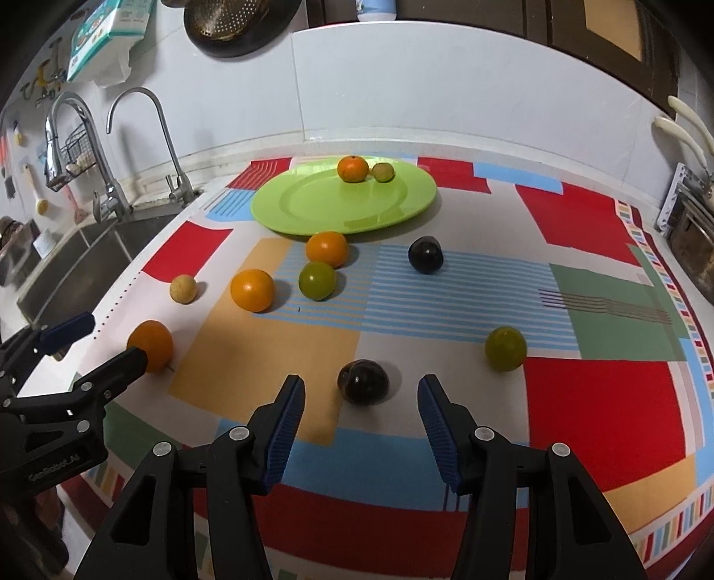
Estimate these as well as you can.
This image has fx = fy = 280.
please estimate depth for pixel (232, 435)
Use centimetres.
Answer: 7.2
Depth of pixel (387, 299) from the viewer? Use centimetres.
Answer: 19.9
How far away from the viewer does pixel (273, 268) sit? Use centimetres.
Answer: 23.2
please estimate depth for pixel (372, 491)
Use centimetres.
Answer: 11.5
